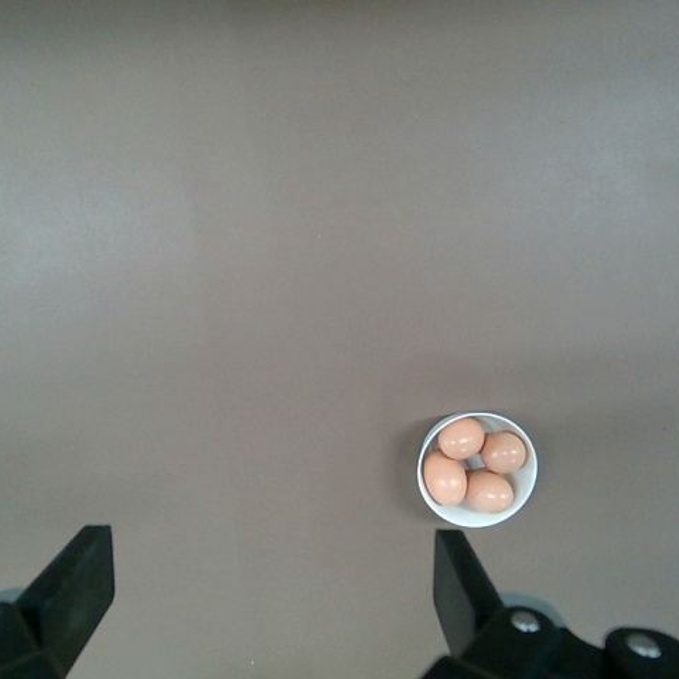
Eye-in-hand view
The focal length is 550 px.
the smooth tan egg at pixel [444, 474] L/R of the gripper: right
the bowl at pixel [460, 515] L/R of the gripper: right
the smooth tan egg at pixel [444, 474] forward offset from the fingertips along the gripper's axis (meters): 0.37
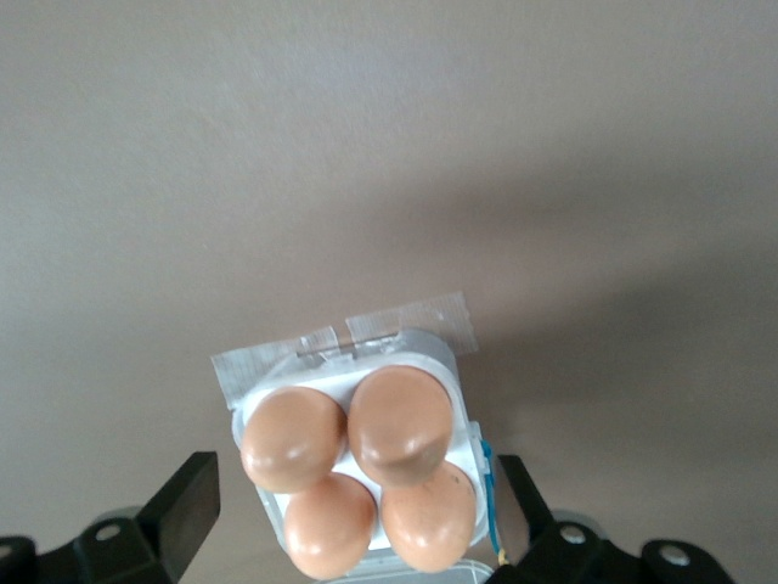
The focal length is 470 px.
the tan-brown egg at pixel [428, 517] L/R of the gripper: right
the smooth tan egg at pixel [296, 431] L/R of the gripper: left
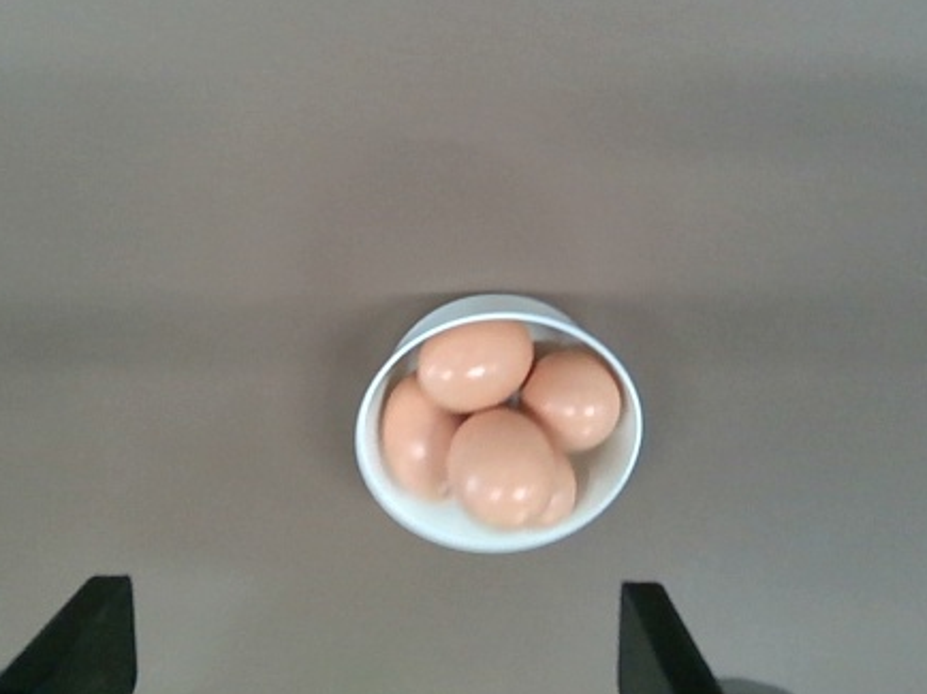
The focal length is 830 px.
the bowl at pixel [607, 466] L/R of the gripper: right
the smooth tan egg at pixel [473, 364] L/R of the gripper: right
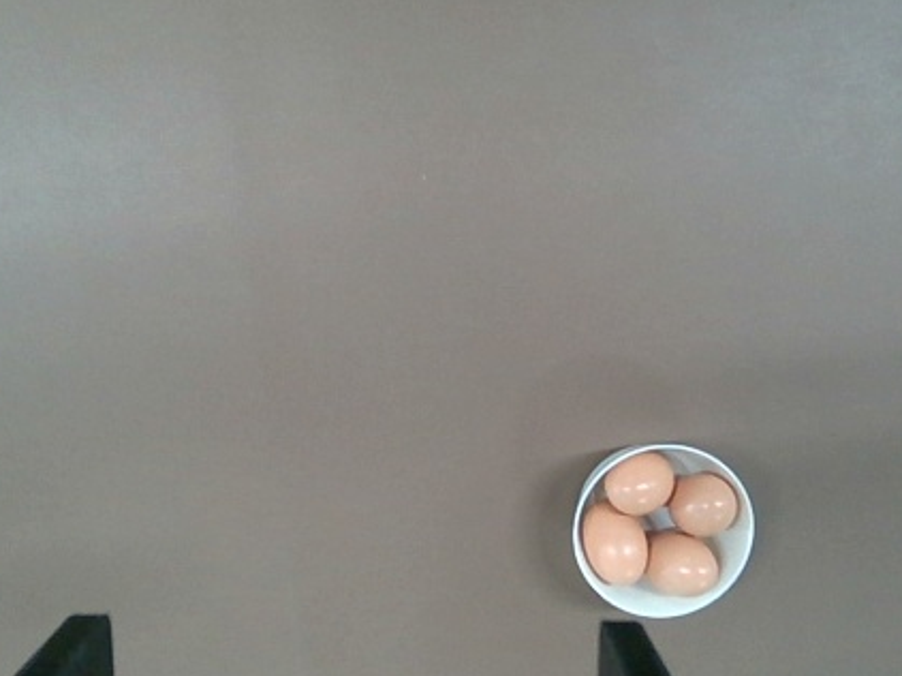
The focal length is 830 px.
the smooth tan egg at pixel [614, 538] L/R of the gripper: right
